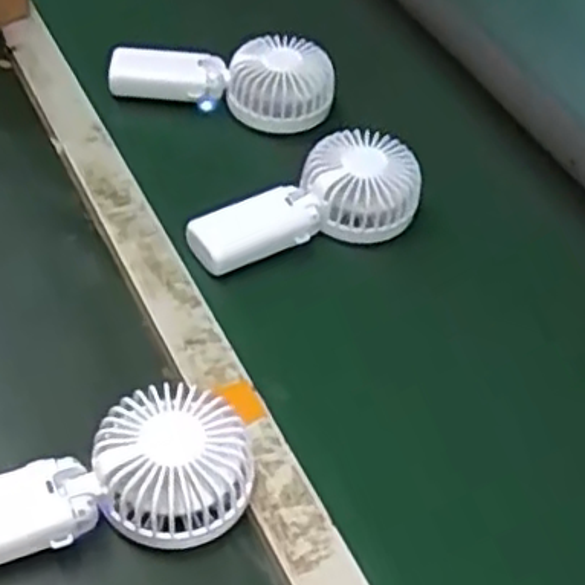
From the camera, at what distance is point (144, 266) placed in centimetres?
58.4

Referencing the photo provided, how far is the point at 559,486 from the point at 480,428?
8.7 cm

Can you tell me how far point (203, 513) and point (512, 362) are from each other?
1.090 feet

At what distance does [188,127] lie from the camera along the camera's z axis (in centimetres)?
75.1

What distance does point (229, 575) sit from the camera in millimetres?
450

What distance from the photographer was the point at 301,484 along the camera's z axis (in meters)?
0.496

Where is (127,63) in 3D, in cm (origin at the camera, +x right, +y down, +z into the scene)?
(-13.7, -18.8, 72.5)

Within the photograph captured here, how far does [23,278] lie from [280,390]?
0.688ft

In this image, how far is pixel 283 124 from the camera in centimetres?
71.8

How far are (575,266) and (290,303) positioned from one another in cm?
22.4

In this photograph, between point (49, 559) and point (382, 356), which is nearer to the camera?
point (49, 559)

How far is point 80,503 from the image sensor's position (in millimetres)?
431

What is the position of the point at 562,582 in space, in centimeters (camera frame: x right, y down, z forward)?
(22.6, 24.5, 73.7)

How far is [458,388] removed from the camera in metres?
0.695

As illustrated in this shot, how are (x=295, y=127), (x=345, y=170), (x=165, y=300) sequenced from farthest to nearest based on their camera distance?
(x=295, y=127) > (x=345, y=170) > (x=165, y=300)

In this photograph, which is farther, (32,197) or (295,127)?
(295,127)

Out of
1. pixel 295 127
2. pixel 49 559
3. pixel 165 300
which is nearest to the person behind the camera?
pixel 49 559

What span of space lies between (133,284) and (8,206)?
12.2cm

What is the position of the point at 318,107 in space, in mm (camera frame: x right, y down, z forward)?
(19, -148, 720)

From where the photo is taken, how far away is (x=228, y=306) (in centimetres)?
61.7

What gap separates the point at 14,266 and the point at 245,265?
16.9cm

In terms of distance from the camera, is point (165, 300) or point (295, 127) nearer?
point (165, 300)

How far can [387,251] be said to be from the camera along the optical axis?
646mm
